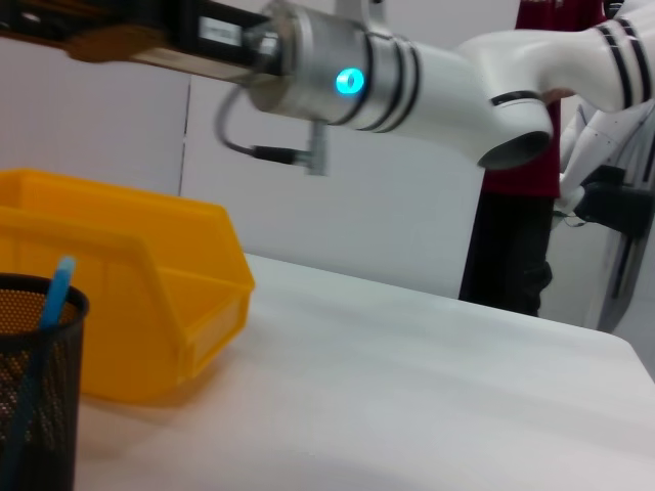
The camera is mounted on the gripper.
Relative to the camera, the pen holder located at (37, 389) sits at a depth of 27.1 cm.
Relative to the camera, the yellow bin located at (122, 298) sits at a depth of 38.8 cm.
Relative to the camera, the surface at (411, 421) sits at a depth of 46.0 cm.
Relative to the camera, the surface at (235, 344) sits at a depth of 54.5 cm.
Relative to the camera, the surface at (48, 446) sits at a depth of 28.3 cm.
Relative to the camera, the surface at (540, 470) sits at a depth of 42.3 cm.
